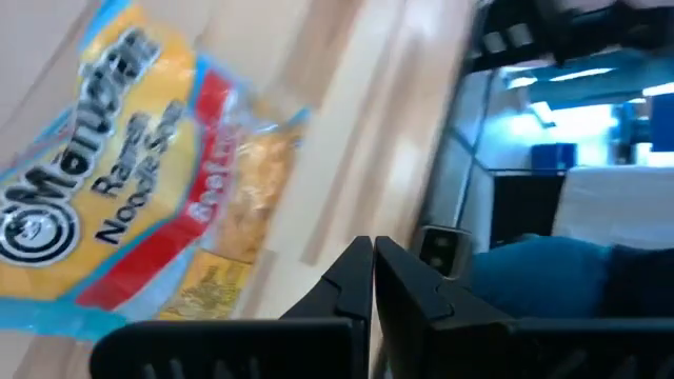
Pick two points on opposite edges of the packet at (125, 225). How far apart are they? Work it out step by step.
True size ≈ 14.1 cm
Opposite edges: (61, 334), (219, 68)
Size in the image = √((219 - 61)² + (334 - 68)²) = 309 px
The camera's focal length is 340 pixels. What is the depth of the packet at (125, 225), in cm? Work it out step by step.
Depth = focal length × true size / size in the image = 340 × 14.1 / 309 = 15.5 cm
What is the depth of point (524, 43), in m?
0.605
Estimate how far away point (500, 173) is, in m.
2.266
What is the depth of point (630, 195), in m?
1.429
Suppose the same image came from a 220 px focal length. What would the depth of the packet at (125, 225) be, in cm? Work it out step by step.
Depth = focal length × true size / size in the image = 220 × 14.1 / 309 = 10.0 cm
